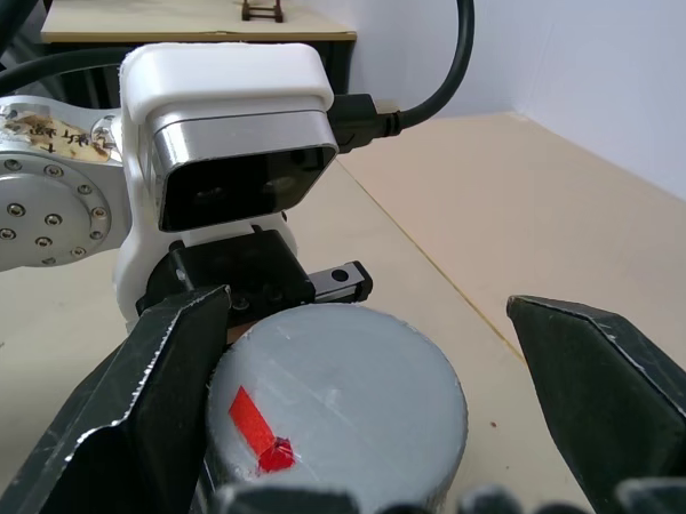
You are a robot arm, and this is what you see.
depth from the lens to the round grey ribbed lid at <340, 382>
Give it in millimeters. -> 81 millimeters
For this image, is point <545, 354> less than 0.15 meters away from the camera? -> yes
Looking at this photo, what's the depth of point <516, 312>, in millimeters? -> 101 millimeters
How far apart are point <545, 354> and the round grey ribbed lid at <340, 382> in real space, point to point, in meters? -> 0.041 meters
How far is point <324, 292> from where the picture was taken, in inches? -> 6.0 inches
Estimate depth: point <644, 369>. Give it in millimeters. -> 64 millimeters
